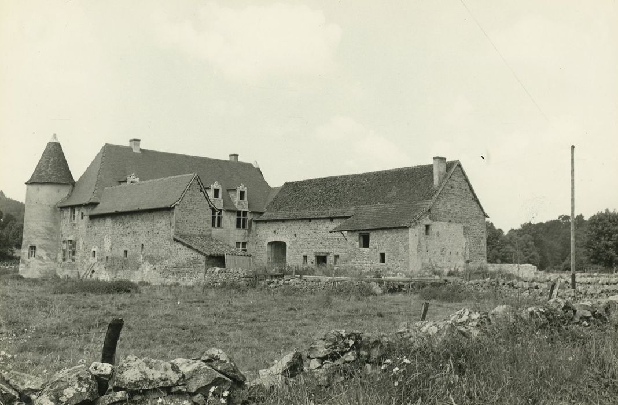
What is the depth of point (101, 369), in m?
5.58
